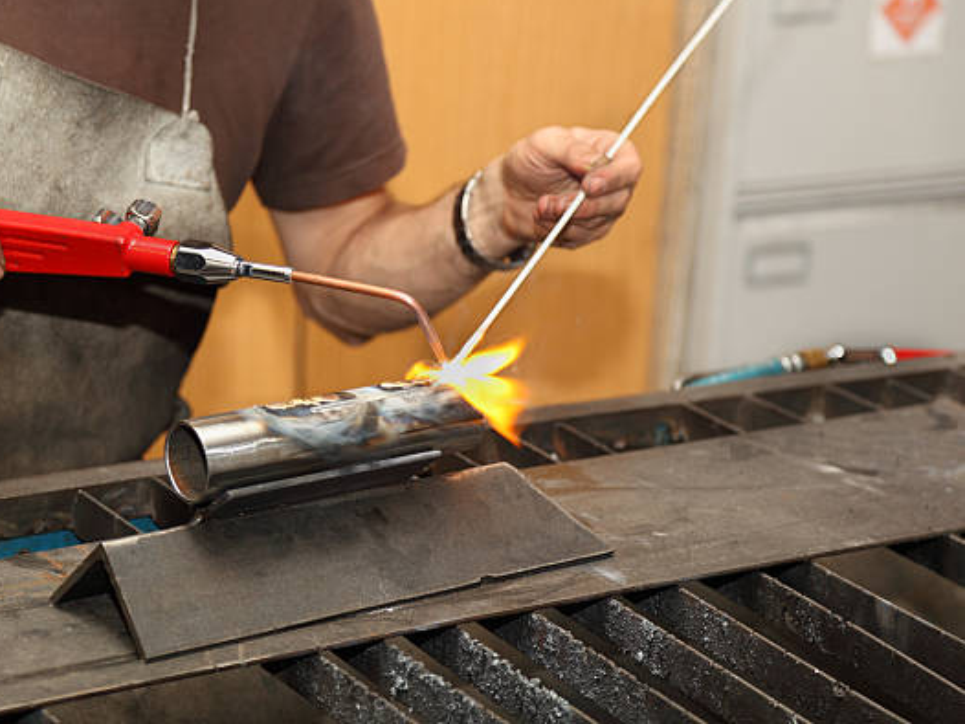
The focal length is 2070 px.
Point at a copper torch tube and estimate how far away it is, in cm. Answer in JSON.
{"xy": [378, 296], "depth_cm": 124.0}
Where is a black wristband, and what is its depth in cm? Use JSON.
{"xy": [468, 242], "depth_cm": 151.7}
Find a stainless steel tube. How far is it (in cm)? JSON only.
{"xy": [316, 435], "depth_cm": 108.9}
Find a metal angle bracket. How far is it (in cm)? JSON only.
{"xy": [327, 558], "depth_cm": 109.5}
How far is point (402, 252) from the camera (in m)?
1.579
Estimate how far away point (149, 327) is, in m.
1.497
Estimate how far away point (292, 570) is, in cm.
108.3
